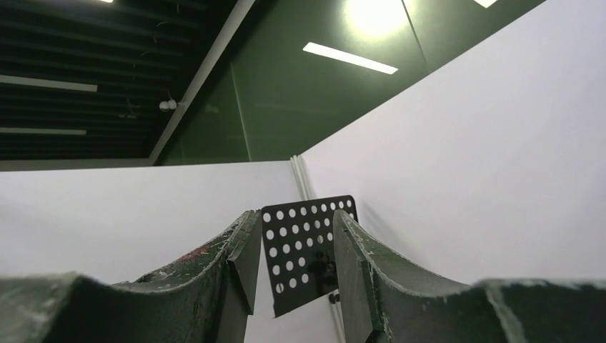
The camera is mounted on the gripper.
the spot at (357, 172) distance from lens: 40.6 inches
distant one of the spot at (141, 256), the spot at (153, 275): The spot at (141, 256)
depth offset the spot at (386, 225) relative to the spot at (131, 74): -46.9 inches
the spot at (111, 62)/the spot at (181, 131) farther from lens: The spot at (181, 131)
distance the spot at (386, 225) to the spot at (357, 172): 7.7 inches
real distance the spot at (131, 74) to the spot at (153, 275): 97.8 inches
